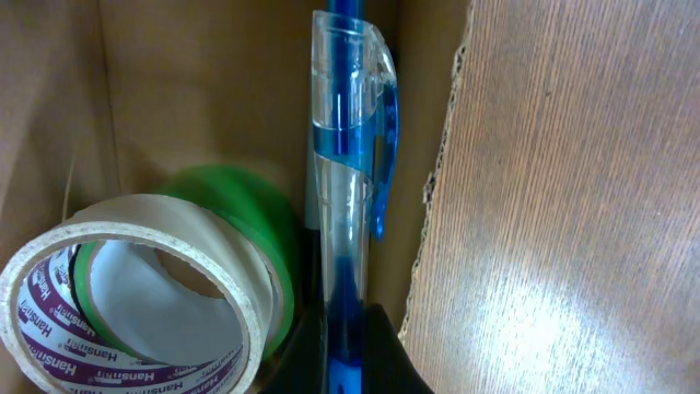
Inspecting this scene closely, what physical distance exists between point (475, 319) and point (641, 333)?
0.364ft

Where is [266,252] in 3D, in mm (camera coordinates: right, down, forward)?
(-33, 21, 138)

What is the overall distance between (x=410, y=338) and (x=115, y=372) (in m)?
0.156

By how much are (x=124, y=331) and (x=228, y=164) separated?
0.087 meters

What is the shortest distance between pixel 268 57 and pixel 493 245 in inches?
6.06

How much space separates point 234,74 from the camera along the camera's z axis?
0.535 ft

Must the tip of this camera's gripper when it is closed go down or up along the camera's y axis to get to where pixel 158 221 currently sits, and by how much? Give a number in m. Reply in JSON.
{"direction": "up", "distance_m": 0.026}

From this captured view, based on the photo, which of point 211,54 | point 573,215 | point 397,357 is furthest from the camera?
point 573,215

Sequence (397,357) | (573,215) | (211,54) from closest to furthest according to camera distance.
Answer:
(397,357) → (211,54) → (573,215)

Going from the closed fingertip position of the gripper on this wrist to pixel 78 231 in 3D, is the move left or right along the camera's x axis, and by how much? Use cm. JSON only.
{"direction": "left", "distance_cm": 8.3}

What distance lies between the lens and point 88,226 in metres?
0.107

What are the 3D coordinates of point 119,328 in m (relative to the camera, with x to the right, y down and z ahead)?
(-0.101, 0.057, 0.153)

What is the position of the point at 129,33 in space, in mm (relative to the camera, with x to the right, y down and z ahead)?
(-98, -73, 156)

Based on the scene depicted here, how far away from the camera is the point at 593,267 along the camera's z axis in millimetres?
207

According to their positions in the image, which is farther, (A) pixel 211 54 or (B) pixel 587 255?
(B) pixel 587 255

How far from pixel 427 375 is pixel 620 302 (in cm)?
12.9

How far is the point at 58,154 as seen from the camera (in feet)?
0.569

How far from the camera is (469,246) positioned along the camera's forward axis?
0.656 feet

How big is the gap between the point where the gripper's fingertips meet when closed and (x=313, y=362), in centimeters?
2.9

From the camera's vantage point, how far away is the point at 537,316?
219 millimetres

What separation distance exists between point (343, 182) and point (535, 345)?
8.49 inches

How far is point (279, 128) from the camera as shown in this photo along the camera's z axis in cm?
17.2

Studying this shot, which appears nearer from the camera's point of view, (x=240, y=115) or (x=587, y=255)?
(x=240, y=115)

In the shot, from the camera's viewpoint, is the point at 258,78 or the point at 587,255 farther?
the point at 587,255

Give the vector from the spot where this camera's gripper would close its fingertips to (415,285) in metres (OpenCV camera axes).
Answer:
(0.038, 0.017, 0.113)

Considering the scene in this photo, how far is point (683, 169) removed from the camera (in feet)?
0.610

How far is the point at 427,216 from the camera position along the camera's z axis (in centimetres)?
19.2
